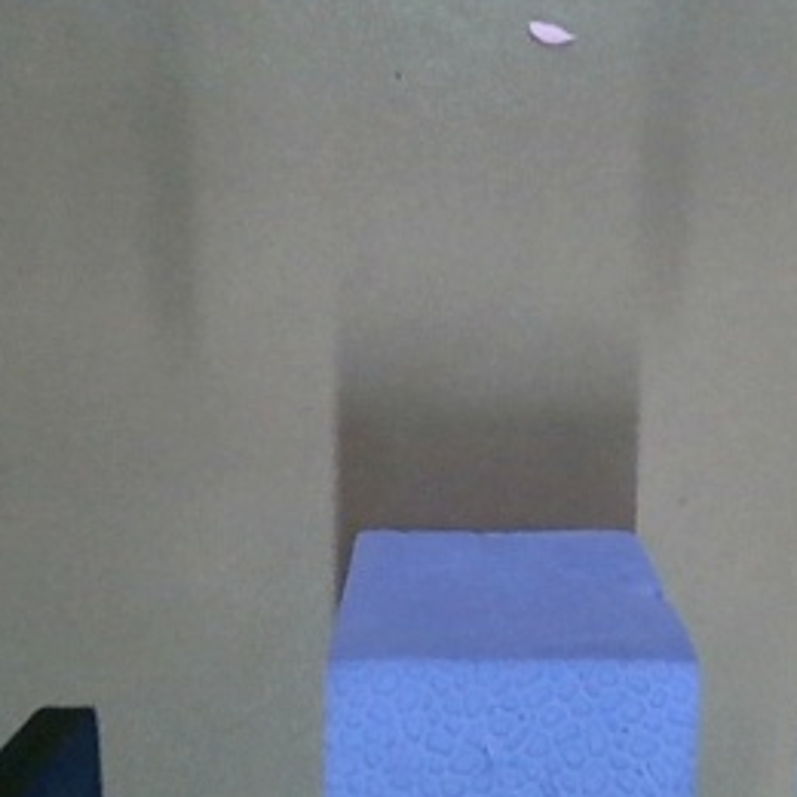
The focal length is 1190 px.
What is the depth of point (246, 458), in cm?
24.1
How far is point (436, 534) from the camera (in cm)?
24.4
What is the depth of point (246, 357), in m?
0.238
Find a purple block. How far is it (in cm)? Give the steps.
Pixel: (513, 682)
Endpoints: (326, 761), (694, 761)
Size in pixels = 694 − 326 = 368 px
Actual size ≈ 5.9 cm
Depth = focal length × actual size / size in pixels = 1190 × 5.9 / 368 = 19.1 cm
